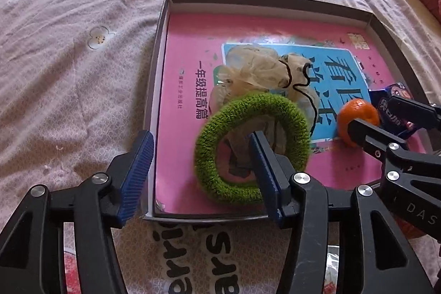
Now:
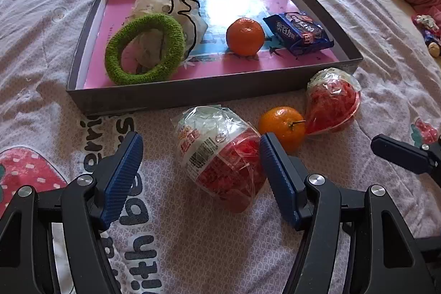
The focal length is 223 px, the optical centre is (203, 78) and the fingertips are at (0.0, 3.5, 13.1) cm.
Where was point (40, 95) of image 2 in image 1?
[81, 179]
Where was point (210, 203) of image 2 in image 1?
out of view
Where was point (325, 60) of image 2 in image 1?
[413, 145]
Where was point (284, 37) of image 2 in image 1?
[387, 120]
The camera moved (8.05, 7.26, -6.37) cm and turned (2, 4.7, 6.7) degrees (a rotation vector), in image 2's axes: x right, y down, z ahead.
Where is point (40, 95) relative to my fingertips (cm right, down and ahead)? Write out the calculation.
Match in image 1: (81, 179)
Lens distortion: too large to triangulate
Depth ≈ 19.0 cm
Right of the camera ≈ -17.4 cm
Down from the camera ≈ 1.8 cm
Offset = (right, down, depth) − fingertips = (-17.4, 1.8, 19.0) − (0.0, 3.5, 13.1) = (-17.4, -1.7, 5.9) cm
Between the fingers? no
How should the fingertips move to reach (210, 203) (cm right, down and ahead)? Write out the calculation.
Match in image 1: out of view, so can't triangulate
Depth ≈ 14.0 cm
Right of the camera ≈ 0.5 cm
Down from the camera ≈ 8.9 cm
Offset = (right, down, depth) − fingertips = (0.5, 8.9, 14.0) − (0.0, 3.5, 13.1) = (0.5, 5.4, 0.9) cm
Between the fingers? no
